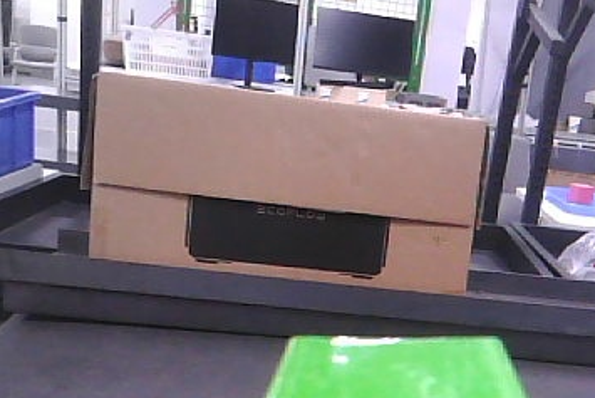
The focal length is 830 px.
width of the cardboard box at <218, 178> (cm)?
Answer: 20.3 cm
How big is the cardboard box at <218, 178> along its longest side (cm)?
Answer: 43.8 cm
At what distance from the camera does the cardboard box at <218, 178> appear (cm)?
Answer: 95.1 cm
